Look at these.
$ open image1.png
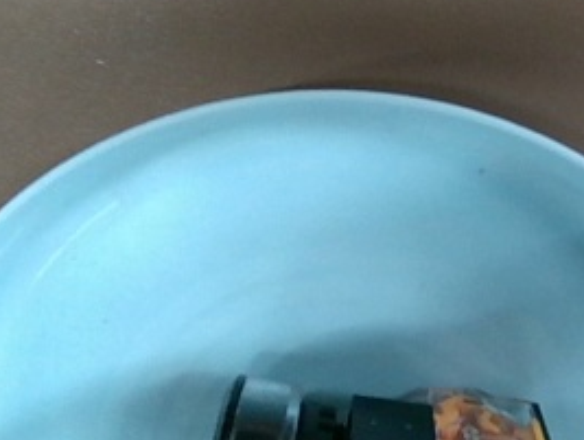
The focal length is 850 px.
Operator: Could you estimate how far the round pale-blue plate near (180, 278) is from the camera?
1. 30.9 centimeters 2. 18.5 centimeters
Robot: 2
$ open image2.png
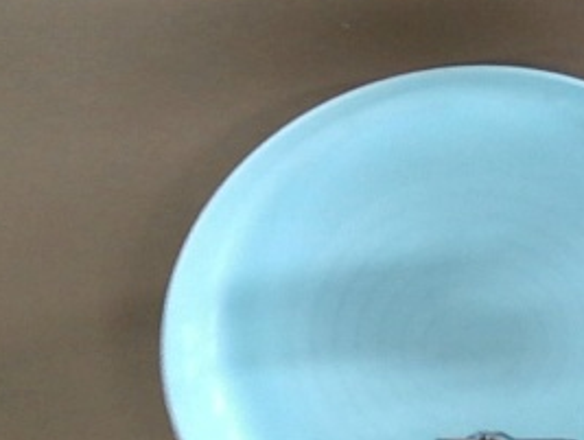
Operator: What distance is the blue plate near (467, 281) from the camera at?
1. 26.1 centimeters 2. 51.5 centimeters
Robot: 1
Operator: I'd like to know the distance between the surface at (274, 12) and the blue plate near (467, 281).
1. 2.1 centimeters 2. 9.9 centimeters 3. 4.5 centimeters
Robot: 2
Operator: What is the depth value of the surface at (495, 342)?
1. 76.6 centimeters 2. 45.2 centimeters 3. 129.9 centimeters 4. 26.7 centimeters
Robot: 4
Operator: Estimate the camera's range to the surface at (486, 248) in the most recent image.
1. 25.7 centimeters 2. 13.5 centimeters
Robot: 1
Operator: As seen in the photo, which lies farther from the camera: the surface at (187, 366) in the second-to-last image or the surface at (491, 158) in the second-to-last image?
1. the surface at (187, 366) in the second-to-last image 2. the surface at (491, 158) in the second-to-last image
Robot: 1
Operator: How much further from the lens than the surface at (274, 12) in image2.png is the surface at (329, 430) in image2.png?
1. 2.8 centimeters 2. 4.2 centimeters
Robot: 2
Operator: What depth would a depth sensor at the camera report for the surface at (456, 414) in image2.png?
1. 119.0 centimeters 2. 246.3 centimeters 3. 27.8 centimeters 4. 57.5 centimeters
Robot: 3
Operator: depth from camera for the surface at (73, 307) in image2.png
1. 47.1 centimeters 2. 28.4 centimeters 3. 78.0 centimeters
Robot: 2
